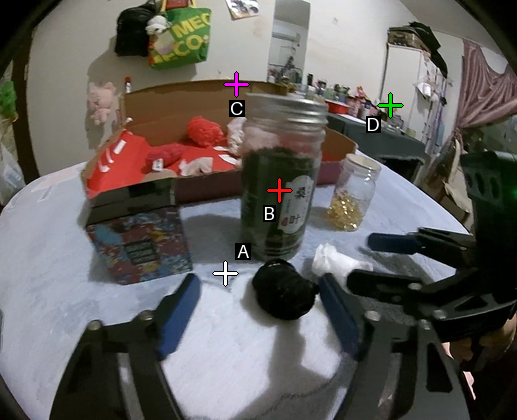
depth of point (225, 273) ~0.152 metres
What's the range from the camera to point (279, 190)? ~0.125 metres
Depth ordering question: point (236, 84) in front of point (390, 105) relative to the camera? yes
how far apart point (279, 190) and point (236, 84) ~0.370 metres
